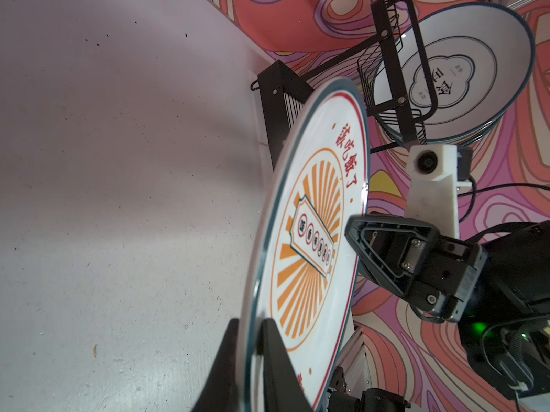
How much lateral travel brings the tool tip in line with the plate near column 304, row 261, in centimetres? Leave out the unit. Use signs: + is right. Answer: 3.2
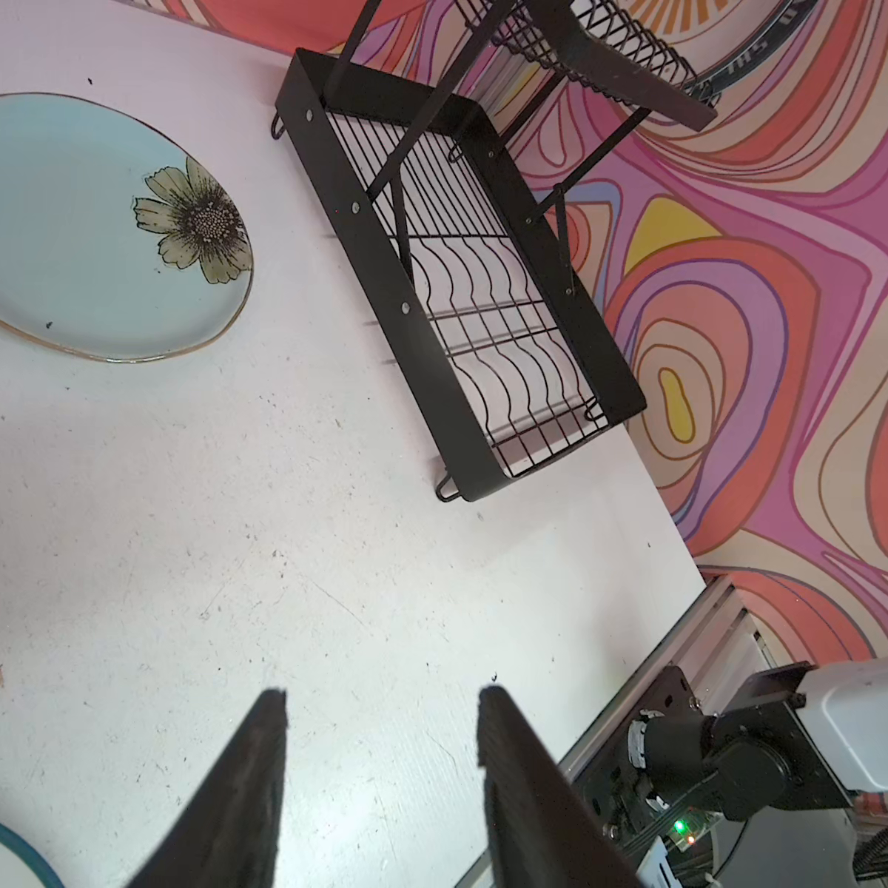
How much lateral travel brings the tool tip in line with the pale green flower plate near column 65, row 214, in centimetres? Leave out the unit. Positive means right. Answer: -21.4
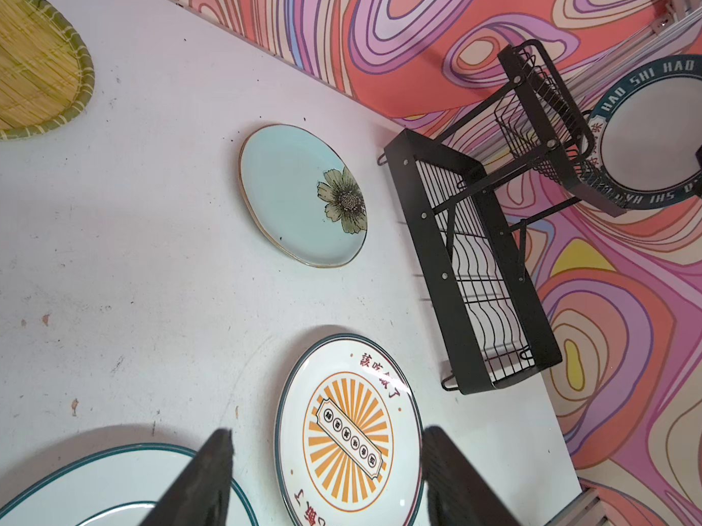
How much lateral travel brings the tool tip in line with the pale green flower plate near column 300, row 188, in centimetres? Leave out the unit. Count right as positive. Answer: -3.7
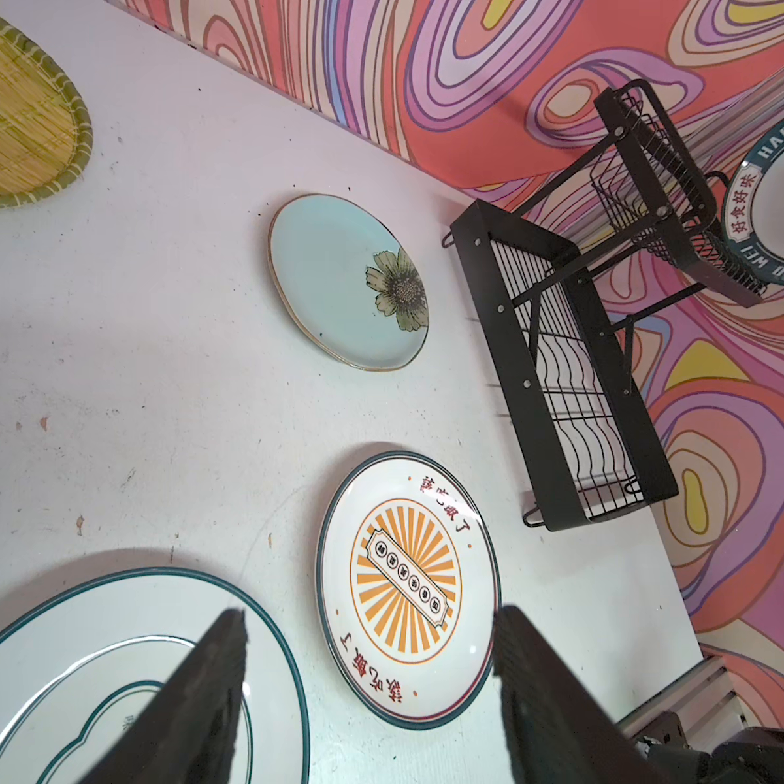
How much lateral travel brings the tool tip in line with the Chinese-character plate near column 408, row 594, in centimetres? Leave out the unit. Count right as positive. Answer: 3.3
